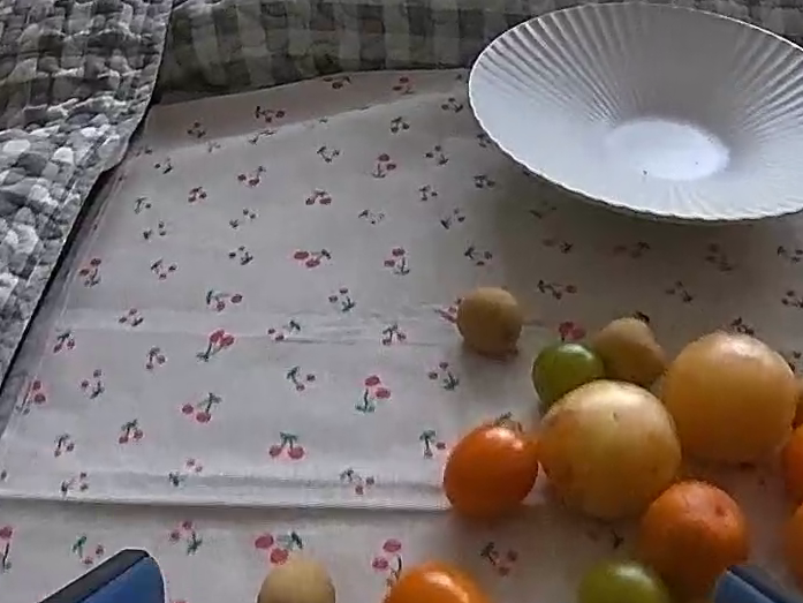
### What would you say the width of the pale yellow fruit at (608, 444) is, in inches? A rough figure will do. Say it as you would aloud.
Two inches.

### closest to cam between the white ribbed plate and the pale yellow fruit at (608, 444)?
The pale yellow fruit.

